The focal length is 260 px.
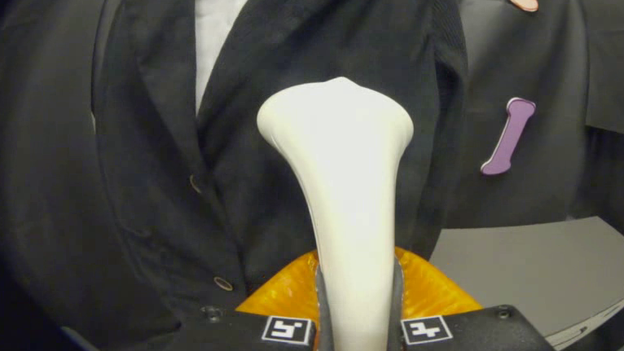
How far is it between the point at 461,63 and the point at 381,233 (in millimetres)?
172

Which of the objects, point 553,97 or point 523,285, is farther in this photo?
point 553,97

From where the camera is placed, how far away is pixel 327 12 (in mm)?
160

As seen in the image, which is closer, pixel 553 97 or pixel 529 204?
pixel 553 97

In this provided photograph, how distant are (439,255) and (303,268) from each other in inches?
13.23

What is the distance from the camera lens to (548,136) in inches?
23.69

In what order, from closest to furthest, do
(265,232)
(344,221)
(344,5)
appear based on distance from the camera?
(344,221)
(344,5)
(265,232)

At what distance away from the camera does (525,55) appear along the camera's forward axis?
512 mm

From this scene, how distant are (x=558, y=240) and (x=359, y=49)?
20.68 inches

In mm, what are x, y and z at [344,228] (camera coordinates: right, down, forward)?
(13, 27, 114)

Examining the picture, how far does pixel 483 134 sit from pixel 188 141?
77.5cm

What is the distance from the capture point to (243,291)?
227mm

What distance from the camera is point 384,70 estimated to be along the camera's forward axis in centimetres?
17.0

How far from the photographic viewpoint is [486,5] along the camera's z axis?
466 millimetres

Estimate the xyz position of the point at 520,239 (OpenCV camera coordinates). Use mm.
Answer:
(371, 156, 357)

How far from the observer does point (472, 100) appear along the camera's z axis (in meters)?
0.613

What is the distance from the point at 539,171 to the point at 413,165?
0.837m

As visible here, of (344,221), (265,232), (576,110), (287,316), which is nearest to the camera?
(287,316)

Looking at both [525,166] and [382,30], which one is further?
[525,166]

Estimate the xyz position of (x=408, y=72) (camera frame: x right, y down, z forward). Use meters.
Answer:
(0.070, -0.088, 0.171)

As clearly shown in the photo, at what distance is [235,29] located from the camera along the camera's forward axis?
6.21 inches

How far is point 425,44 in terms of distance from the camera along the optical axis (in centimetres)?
16.5

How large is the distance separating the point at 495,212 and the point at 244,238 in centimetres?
89.4
